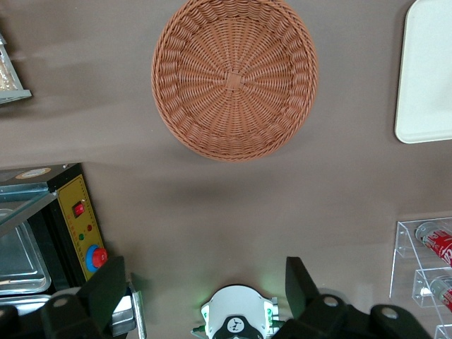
<question>Work out how much the end effector should move sideways and vertically to point at the round reddish-brown wicker basket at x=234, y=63. Roughly is fine. Use a full sentence.</question>
<answer>In its own frame, the gripper should go toward the round reddish-brown wicker basket by 3 centimeters to the right and 20 centimeters up.</answer>
<question>I need the approach-axis distance from the fingertips to the round reddish-brown wicker basket. Roughly is fine. Use a full sentence.</question>
<answer>The approach-axis offset between the TCP and the round reddish-brown wicker basket is 39 centimeters.</answer>
